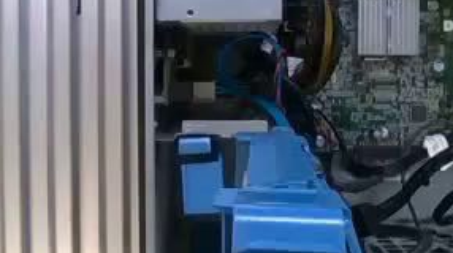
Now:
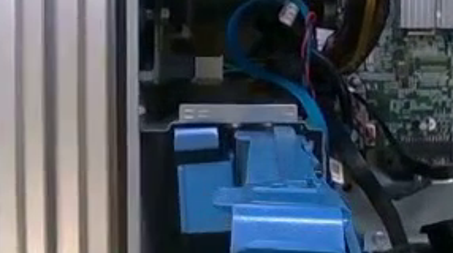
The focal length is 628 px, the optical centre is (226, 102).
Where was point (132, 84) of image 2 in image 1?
[149, 107]
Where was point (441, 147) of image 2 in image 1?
[390, 151]
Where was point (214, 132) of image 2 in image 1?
[208, 140]
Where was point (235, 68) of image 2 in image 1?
[224, 90]
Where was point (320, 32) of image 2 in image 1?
[292, 60]
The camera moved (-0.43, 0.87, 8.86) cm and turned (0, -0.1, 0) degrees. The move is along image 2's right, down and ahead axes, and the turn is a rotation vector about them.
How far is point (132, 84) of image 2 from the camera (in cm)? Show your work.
Match in image 1: (149, 107)
Lens distortion: small
Corrected for the turn = (149, 107) rotated by (0, 0.1, 0) degrees = (150, 107)
Disparity in y = 107 - 84 = 23 px
Pixels from centre = 107 - 102 = 5 px
Depth = (focal length · move down - pixels from centre · move ahead) / disparity = (628 · 0.87 - 5 · 8.86) / 23 = (546.36 - 44.3) / 23 = 502.06 / 23 = 21.8 cm
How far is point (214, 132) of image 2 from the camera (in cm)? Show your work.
Match in image 1: (208, 140)
Lens distortion: small
Corrected for the turn = (208, 140) rotated by (0, 0.1, 0) degrees = (209, 140)
Disparity in y = 140 - 132 = 8 px, too small to triangulate
Estimated depth ≈ 23.1 cm
